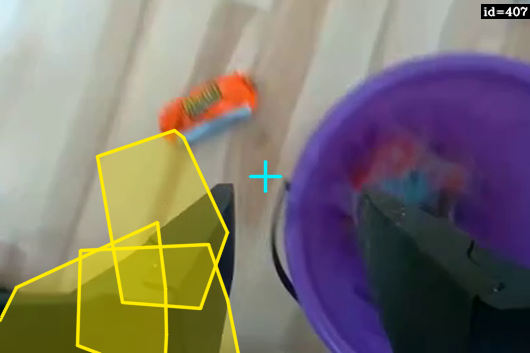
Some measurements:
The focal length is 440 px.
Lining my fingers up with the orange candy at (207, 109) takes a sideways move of 1.9 in to the left.
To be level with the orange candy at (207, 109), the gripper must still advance 8.7 in.
